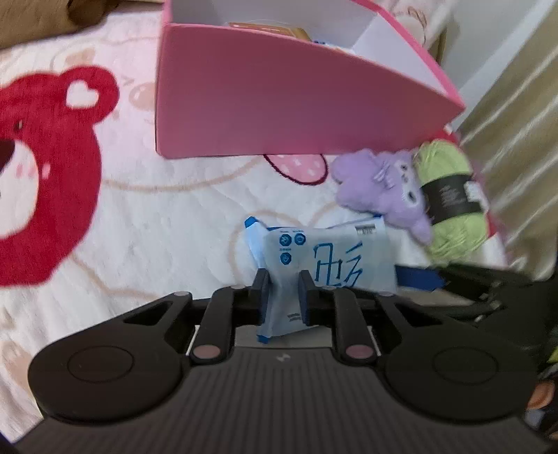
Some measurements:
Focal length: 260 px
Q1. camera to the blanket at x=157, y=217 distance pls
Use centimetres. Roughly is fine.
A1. approx. 16 cm

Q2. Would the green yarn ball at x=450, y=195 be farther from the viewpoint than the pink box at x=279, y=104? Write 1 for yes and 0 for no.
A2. 1

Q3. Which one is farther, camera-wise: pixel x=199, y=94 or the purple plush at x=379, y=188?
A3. the purple plush at x=379, y=188

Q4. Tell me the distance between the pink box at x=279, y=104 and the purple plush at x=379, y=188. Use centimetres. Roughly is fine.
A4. approx. 11 cm

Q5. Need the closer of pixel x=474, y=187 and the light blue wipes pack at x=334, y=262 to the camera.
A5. the light blue wipes pack at x=334, y=262

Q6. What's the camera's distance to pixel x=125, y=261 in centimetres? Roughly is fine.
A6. approx. 14 cm

